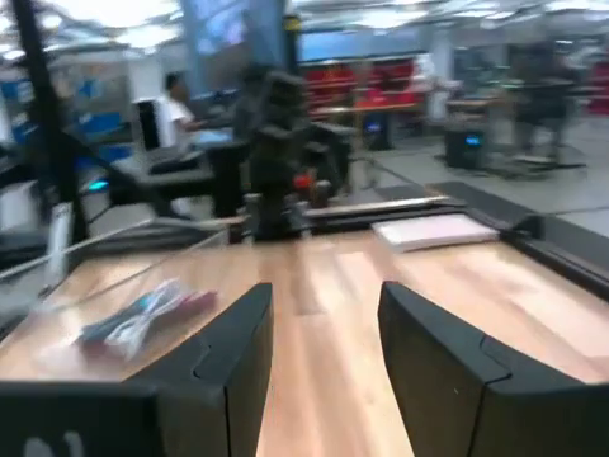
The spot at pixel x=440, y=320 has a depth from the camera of 8 cm.
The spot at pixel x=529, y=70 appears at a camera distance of 511 cm.
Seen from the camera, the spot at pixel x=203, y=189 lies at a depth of 117 cm.
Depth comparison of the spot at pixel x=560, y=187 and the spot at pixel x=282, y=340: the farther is the spot at pixel x=560, y=187.
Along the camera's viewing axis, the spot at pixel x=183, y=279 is 64 cm out.
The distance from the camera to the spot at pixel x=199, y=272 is 67 cm.
